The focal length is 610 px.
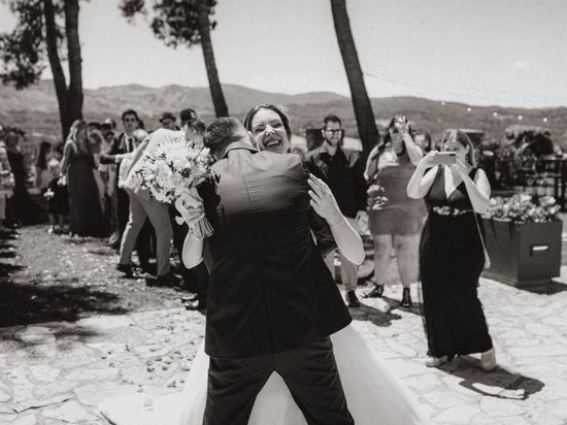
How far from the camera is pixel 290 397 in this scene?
9.32ft

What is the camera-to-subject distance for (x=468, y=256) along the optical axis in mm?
5021

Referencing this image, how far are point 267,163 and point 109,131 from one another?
414 inches

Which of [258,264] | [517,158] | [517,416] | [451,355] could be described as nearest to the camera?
[258,264]

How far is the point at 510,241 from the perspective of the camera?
784 cm

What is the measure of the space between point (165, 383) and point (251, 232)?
9.74 feet

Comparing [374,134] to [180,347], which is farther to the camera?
[374,134]

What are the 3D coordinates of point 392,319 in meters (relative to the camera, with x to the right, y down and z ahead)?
(1.17, 1.15, 6.60)

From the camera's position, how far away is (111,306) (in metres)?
7.14

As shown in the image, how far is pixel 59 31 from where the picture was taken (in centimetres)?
1943

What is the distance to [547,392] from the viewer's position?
4641mm

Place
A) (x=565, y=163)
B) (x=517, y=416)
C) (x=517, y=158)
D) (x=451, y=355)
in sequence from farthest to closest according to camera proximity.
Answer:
(x=517, y=158) > (x=565, y=163) > (x=451, y=355) > (x=517, y=416)

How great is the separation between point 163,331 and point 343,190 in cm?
241

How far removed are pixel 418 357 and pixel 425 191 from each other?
4.88 ft

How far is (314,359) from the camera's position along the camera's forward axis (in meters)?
2.51

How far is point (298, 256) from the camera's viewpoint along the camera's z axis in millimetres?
2459

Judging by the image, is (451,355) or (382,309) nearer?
(451,355)

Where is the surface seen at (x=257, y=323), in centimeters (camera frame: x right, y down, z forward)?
(-10, 44, 243)

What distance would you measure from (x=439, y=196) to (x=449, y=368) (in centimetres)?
146

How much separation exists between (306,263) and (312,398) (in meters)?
0.58

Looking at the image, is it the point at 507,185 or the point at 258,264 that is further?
the point at 507,185

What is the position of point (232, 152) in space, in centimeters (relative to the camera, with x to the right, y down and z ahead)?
(-22, -26, 259)

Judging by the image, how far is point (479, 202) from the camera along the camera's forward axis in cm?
493
